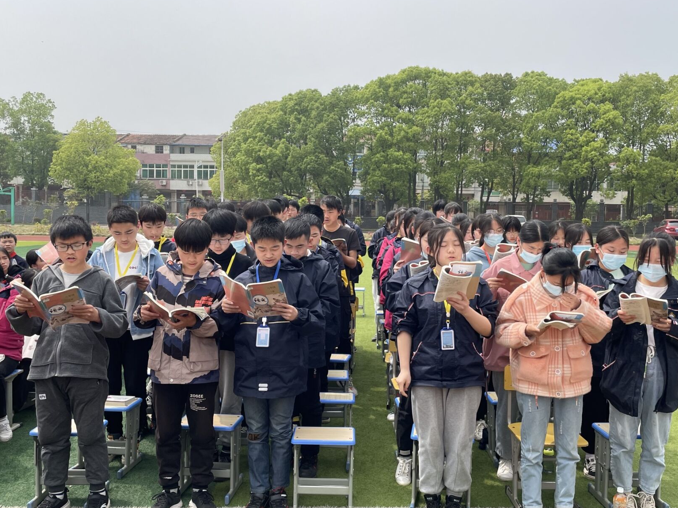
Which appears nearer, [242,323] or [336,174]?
[242,323]

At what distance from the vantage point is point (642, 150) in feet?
126

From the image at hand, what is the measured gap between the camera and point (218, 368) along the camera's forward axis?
3.70m

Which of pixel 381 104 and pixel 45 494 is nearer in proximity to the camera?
pixel 45 494

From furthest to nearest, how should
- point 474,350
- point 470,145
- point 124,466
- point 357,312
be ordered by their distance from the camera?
point 470,145 → point 357,312 → point 124,466 → point 474,350

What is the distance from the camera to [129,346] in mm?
4599

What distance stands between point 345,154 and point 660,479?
39.3m

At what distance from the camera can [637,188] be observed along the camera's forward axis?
36684 millimetres

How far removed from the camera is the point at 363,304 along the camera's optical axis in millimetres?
11022

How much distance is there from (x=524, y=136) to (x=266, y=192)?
64.3ft

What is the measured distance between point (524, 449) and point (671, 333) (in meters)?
1.18

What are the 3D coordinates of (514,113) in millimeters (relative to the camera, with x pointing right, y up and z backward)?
(12921, 10312, -39226)

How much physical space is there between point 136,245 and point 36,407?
60.5 inches

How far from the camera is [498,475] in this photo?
4.18m

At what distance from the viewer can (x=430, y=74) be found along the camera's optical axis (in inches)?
1561

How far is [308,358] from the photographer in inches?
152

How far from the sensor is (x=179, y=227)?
3583mm

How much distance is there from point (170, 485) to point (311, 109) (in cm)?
4002

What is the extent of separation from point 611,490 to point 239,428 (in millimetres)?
2835

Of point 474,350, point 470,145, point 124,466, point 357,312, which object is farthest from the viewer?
point 470,145

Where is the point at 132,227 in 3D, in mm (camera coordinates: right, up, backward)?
(-1718, 221, -4584)

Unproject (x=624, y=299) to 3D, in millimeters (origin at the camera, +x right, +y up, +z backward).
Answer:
(1720, -277, -3184)

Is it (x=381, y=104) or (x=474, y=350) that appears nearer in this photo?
(x=474, y=350)
